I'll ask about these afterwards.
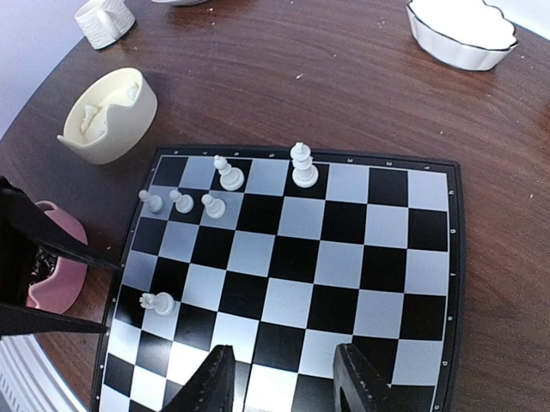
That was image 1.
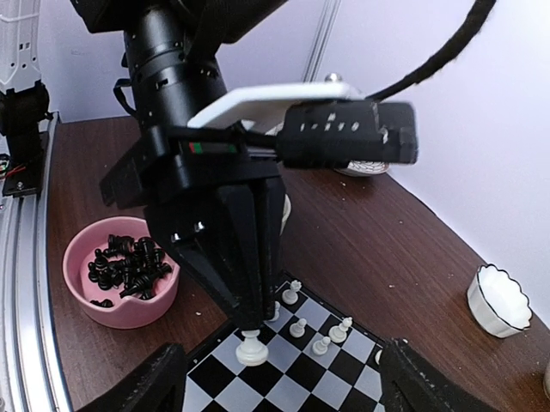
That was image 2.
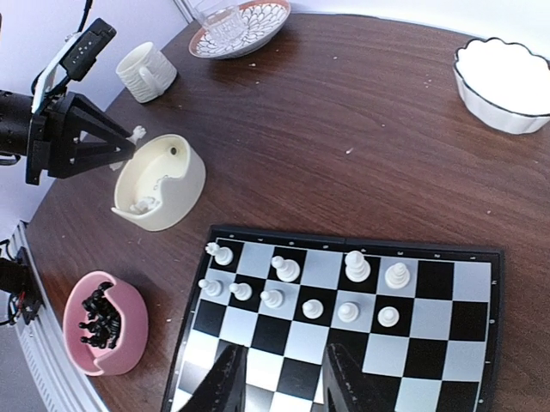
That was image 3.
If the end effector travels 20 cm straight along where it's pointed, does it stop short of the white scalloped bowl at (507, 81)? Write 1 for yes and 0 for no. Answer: 1
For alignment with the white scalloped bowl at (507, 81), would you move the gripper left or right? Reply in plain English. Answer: That's right.
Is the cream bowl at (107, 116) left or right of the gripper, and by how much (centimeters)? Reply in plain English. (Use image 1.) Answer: 17.9 cm left.
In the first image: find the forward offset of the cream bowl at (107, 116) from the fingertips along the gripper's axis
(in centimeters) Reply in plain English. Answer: About 20.7 cm.
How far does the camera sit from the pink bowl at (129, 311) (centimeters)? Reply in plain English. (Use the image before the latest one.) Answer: Looks like 22.2 cm.
